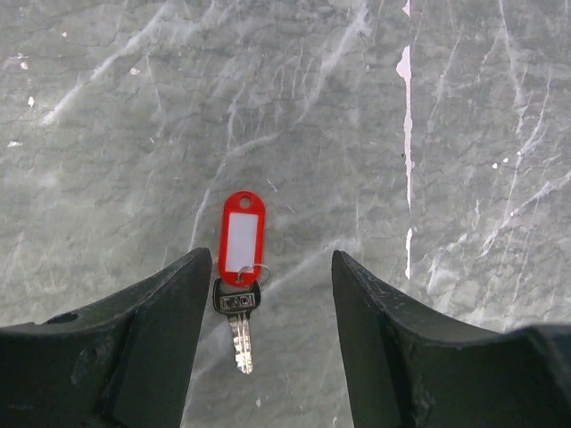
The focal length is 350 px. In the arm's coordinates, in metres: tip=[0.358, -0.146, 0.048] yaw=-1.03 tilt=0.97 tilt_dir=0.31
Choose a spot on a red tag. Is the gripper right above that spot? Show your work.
Red tag: at (241, 254)
Where the gripper would land: (265, 256)
Offset right in the picture: about -0.013 m
Offset up in the picture: about 0.001 m
Picture right, in the arm's axes = (cos(yaw), sin(yaw)) = (cos(-1.03), sin(-1.03)) = (0.515, -0.857)
Picture up, in the arm's axes = (-sin(yaw), cos(yaw)) = (0.857, 0.515)
Move = offset right * picture right + offset up * picture up = -0.013 * (0.515, -0.857) + 0.001 * (0.857, 0.515) = (-0.006, 0.012) m
New position = tip + move = (0.358, -0.146) + (-0.006, 0.012) = (0.352, -0.134) m
Length of the move = sqrt((-0.006)^2 + 0.012^2) = 0.013 m
Lined up (within 0.02 m)? 0.013 < 0.02, so yes
